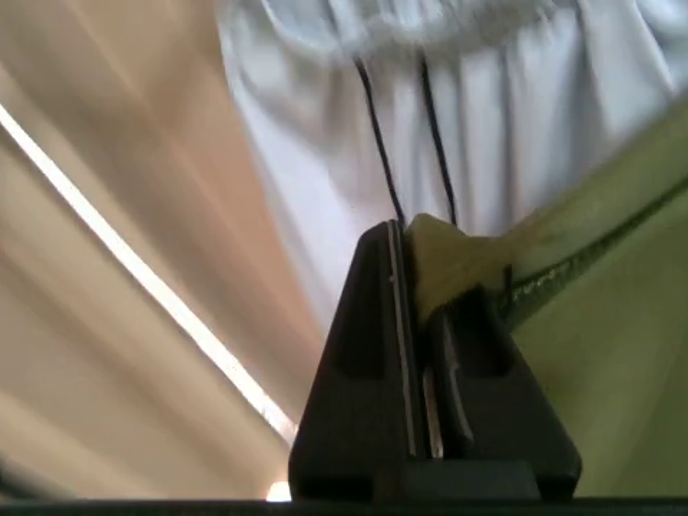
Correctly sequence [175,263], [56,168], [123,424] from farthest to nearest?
[123,424] > [175,263] > [56,168]

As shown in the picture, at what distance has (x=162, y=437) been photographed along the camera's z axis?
828mm

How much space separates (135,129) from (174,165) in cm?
5.9

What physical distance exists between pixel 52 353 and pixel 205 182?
31.7 centimetres

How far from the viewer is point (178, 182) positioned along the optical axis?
0.60m

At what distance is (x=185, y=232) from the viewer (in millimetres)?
621

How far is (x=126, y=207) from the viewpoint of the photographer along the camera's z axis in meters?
0.56

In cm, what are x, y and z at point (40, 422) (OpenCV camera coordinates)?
(-42.0, 22.8, 67.7)

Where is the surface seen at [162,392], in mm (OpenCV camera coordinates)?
(-299, 221, 799)

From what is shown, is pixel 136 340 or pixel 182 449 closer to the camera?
pixel 136 340

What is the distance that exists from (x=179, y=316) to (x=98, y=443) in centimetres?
26.9

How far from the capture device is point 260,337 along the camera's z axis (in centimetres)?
75.2

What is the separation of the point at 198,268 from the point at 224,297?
0.06m

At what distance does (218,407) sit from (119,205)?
40.2cm

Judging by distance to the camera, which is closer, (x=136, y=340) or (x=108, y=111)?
(x=108, y=111)

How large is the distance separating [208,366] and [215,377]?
0.03 meters

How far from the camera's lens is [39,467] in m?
0.75

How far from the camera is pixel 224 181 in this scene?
0.62m

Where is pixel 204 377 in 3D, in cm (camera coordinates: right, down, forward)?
(-21.5, 18.4, 74.2)

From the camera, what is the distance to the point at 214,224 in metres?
0.65

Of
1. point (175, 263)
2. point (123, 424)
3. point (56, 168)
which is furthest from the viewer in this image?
point (123, 424)

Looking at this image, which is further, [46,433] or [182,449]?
[182,449]

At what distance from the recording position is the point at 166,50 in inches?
20.40
